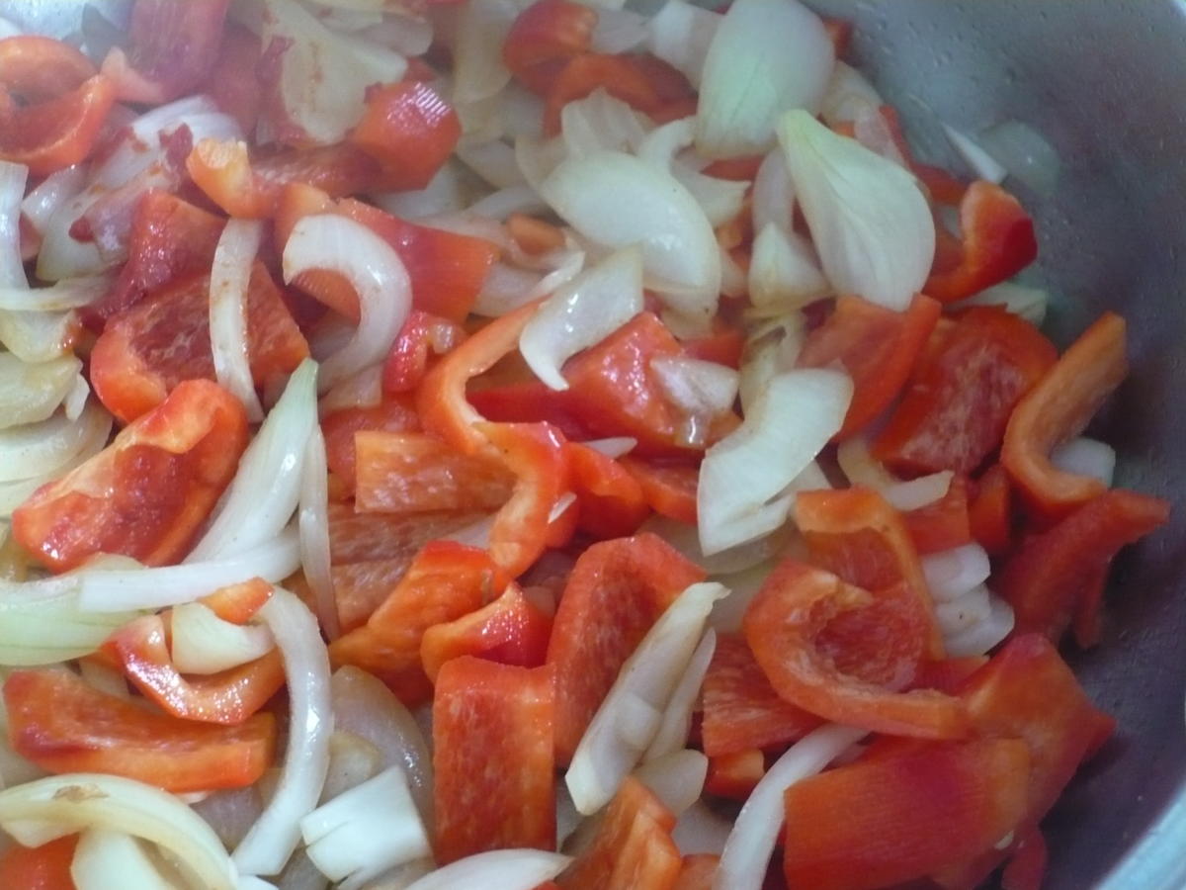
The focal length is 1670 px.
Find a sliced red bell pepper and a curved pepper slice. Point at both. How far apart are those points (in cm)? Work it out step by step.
Sliced red bell pepper: at (140, 485), depth ≈ 33.2 cm
Curved pepper slice: at (816, 668), depth ≈ 30.0 cm
Difference in the image plane ≈ 13.4 cm
Depth difference = 33.2 - 30.0 = 3.2 cm
Straight-line distance = sqrt(difference in the image plane^2 + depth difference^2) = sqrt(13.4^2 + 3.2^2) = 13.8 cm
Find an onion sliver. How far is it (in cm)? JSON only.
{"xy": [300, 737], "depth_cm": 30.7}
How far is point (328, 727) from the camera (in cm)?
31.1
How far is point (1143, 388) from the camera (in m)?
0.335
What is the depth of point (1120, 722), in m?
0.306
